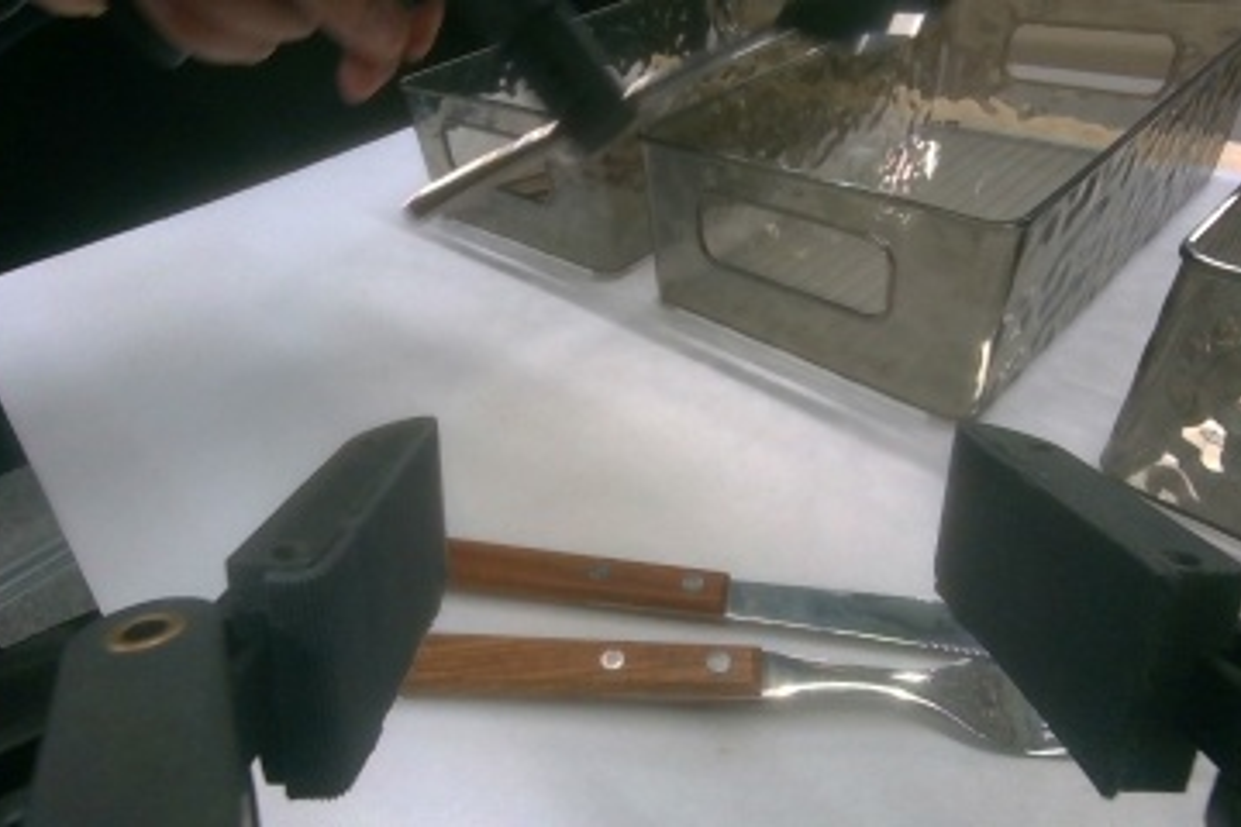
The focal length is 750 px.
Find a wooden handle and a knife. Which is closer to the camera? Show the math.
Wooden handle: at (470, 663), depth ≈ 19.6 cm
Knife: at (494, 570), depth ≈ 22.1 cm
Compare the depths: 19.6 < 22.1
Answer: wooden handle
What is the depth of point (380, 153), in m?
0.54
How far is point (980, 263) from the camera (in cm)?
22.0
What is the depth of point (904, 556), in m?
0.22
